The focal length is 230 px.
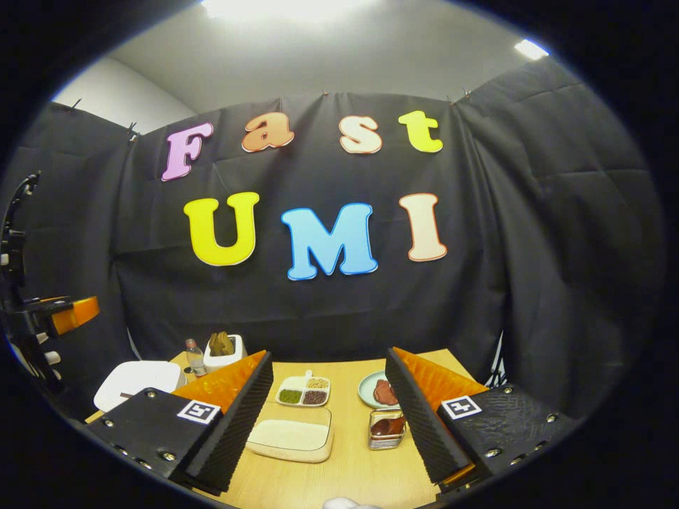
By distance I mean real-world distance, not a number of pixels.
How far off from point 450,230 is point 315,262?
1.811 ft

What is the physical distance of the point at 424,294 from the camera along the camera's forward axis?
83.2 cm

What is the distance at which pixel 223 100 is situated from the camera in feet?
4.942

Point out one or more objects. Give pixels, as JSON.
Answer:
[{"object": "table", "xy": [360, 466]}]

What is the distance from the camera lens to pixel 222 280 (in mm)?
791

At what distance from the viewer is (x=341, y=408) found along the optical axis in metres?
0.479

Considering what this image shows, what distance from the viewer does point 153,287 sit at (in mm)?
744

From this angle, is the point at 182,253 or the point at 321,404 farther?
the point at 182,253

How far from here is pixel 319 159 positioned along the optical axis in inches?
32.94

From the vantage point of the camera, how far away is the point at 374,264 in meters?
0.840

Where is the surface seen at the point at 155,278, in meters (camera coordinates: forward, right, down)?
(0.747, -0.791, 0.113)

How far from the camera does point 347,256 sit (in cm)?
83.6

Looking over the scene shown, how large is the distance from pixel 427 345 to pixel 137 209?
4.812 feet

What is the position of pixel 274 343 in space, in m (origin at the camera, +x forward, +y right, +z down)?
(0.807, -0.253, 0.399)

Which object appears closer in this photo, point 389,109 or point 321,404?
point 321,404

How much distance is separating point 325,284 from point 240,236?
1.232ft

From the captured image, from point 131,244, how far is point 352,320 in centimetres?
107.0
